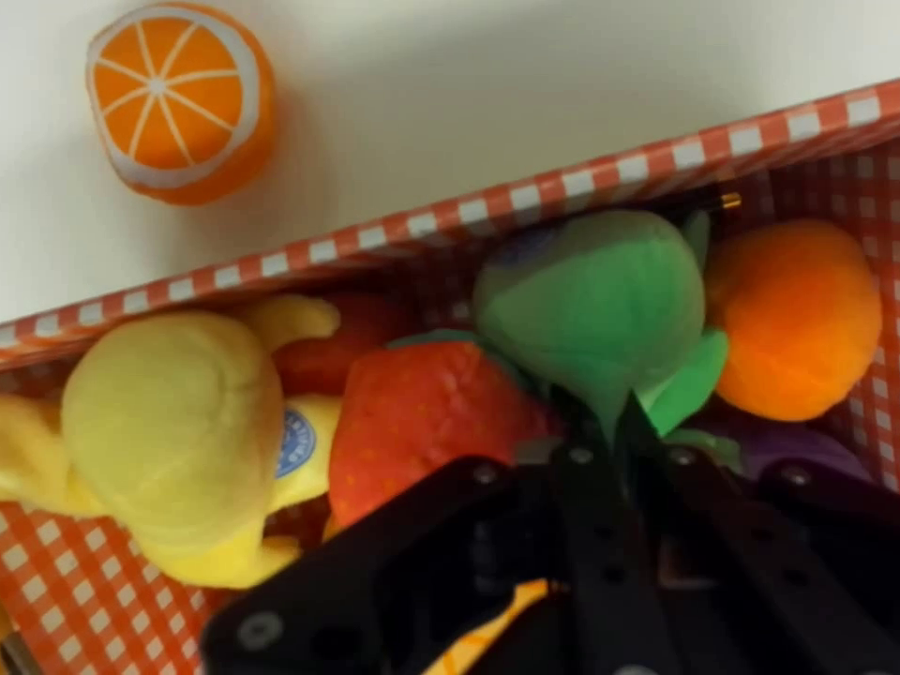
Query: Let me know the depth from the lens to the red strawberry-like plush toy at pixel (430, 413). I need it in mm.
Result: 156 mm.
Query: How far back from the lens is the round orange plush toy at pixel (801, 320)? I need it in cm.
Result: 17.7 cm.
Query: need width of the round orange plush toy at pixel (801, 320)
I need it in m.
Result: 0.042 m.
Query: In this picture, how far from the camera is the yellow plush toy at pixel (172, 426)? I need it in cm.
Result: 14.4 cm.
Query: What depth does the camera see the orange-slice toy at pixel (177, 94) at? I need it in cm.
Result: 18.4 cm.
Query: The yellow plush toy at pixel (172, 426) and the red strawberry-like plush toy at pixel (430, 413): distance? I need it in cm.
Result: 5.5 cm.
